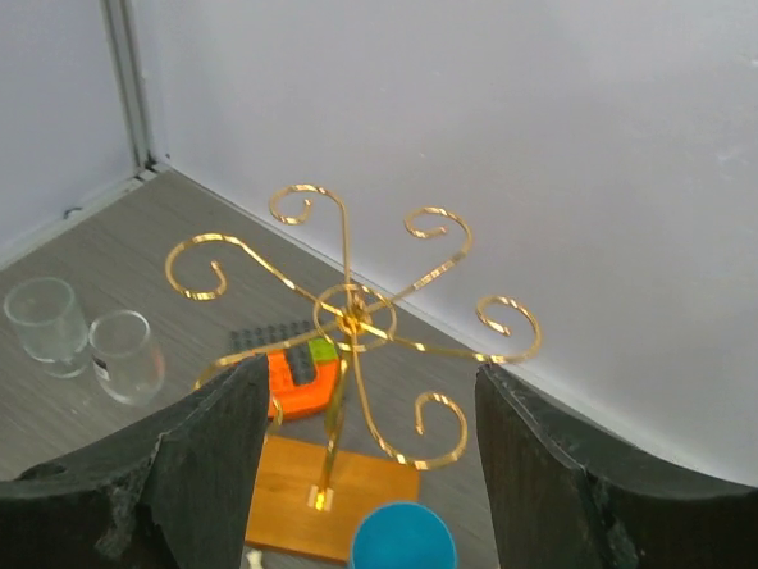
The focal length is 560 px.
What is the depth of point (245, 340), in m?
0.729
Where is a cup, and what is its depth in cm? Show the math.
Location: (403, 558)
Edge pixels: (350, 558), (456, 558)
Apparent size = 456 - 350 = 106 px
Actual size ≈ 8.7 cm
Distance from the camera = focal length × actual size / apparent size = 560 × 8.7 / 106 = 46.0 cm
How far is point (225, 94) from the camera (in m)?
0.783
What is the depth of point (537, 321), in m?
0.735
